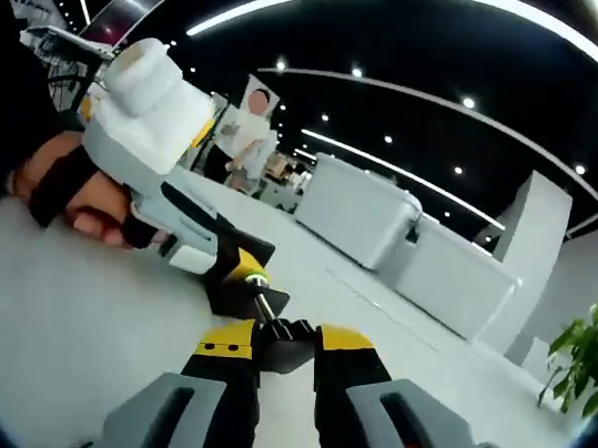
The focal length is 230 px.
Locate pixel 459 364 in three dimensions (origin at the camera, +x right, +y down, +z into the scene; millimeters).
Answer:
(300, 266, 299)

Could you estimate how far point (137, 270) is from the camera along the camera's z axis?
0.139 metres

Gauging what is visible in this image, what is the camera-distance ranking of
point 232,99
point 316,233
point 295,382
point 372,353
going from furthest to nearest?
1. point 232,99
2. point 316,233
3. point 295,382
4. point 372,353

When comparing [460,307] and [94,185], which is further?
[460,307]

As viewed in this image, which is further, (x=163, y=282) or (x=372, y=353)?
(x=163, y=282)

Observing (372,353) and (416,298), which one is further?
(416,298)

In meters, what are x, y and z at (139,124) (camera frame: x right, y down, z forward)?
(-0.081, -0.050, 0.091)

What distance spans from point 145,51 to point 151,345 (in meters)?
0.151

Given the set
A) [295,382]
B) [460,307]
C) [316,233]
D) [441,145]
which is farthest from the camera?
[441,145]

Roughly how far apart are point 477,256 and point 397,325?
0.377m

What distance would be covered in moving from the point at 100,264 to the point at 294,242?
1.485 feet

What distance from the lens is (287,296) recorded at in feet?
0.563

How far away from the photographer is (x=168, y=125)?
10.1 centimetres

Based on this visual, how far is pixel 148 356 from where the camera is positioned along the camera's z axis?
0.086 meters

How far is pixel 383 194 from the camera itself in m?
0.708

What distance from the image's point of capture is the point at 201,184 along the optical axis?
53.5 centimetres

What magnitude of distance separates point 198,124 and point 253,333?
0.111 meters

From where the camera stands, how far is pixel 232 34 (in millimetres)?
3082

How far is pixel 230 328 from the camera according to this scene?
95 mm

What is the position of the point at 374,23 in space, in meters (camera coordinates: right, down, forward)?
(0.904, -2.274, 1.845)

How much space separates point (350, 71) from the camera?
9.823ft

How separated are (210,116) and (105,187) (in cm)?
7.6

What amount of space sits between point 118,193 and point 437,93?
339.7cm
